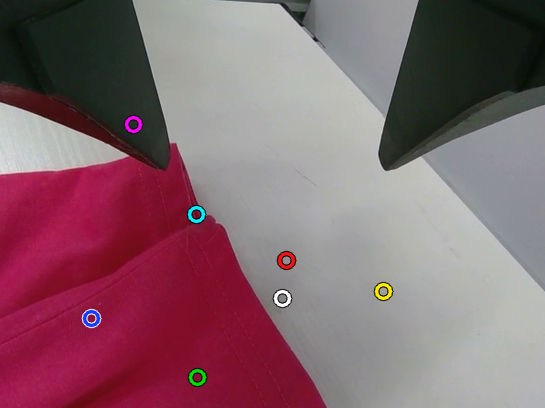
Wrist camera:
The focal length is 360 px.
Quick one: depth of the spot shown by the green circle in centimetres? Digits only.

12.8

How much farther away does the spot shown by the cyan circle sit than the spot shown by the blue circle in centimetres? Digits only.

5.0

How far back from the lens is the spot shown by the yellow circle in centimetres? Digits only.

18.5

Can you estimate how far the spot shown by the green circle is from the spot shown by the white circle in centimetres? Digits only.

5.3

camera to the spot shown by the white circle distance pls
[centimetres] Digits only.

16.6

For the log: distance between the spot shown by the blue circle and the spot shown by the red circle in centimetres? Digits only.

9.0

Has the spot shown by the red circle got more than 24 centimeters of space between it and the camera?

nope

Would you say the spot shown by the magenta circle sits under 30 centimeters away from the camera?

yep

